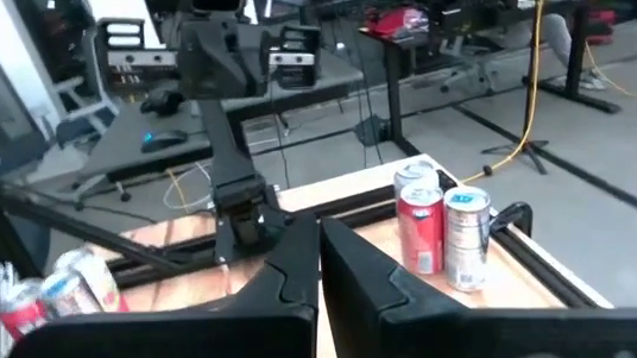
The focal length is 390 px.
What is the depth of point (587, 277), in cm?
149.1
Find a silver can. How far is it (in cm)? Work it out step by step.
Location: (466, 199)
Edges: (445, 238), (487, 238)
Size in the image = 487 - 445 = 42 px
Actual size ≈ 5.0 cm
Depth = focal length × actual size / size in the image = 390 × 5.0 / 42 = 46.4 cm
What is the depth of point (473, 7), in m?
2.148
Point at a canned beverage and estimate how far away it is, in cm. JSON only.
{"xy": [77, 259], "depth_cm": 53.3}
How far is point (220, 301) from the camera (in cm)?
58.5
